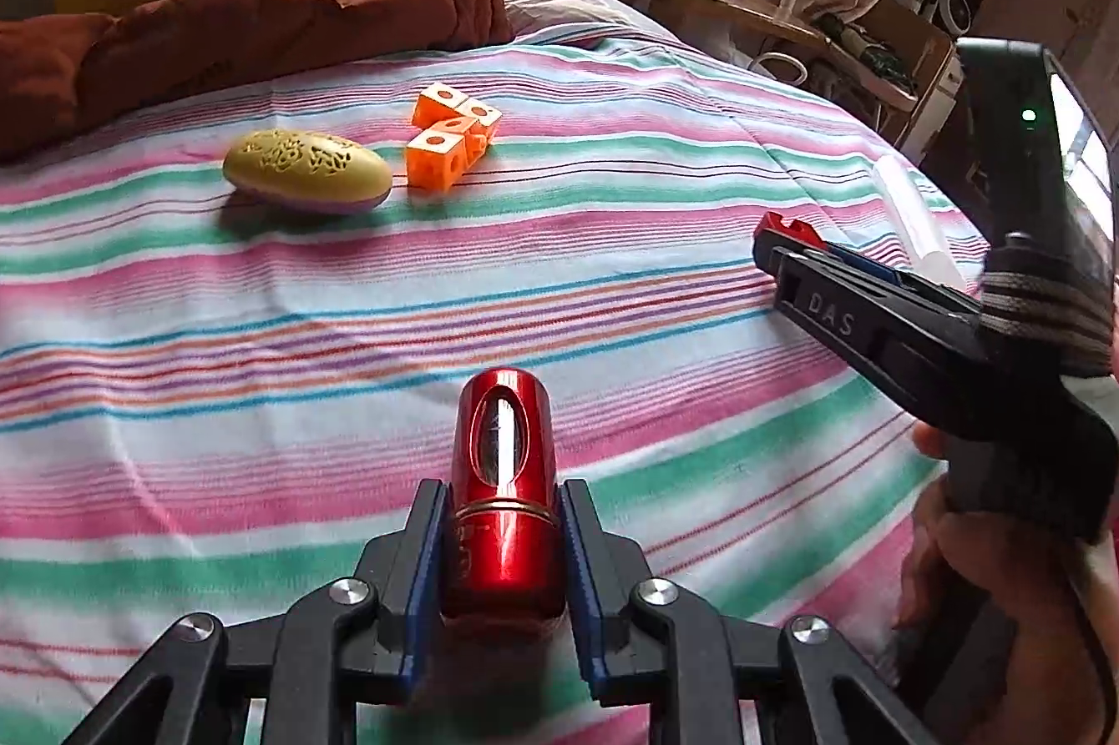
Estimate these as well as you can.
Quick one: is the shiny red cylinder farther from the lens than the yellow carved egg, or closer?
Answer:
closer
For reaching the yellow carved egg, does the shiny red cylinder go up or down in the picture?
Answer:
up
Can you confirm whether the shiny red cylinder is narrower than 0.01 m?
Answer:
nope
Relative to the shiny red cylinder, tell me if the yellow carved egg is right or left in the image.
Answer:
left
